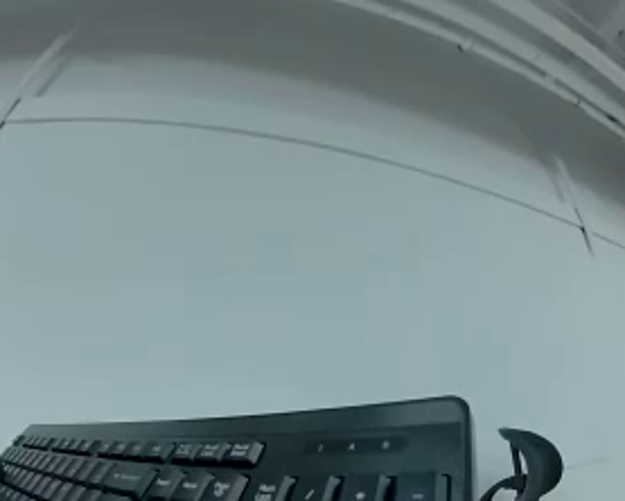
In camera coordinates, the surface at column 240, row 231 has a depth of 974 millimeters.
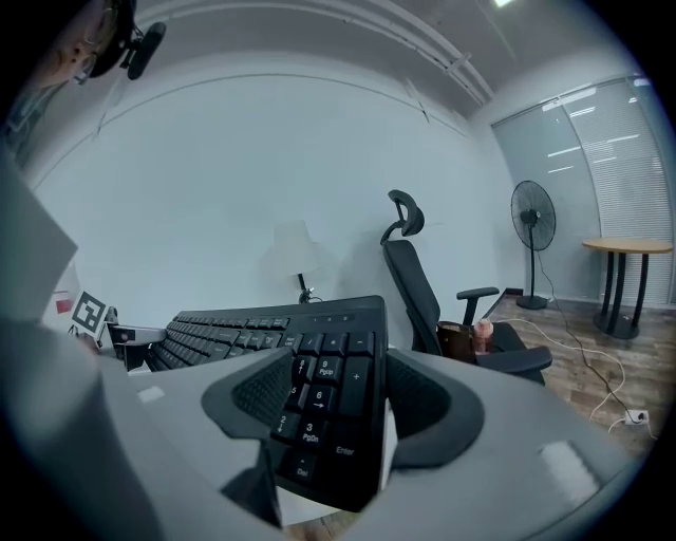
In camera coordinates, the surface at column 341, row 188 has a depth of 721 millimeters.
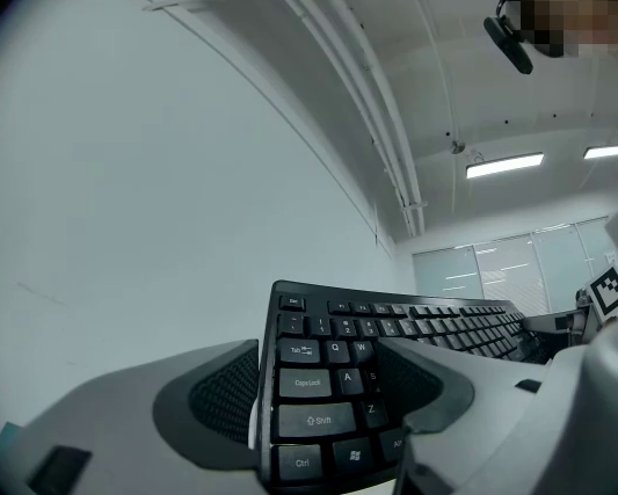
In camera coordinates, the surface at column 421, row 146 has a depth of 2311 millimeters.
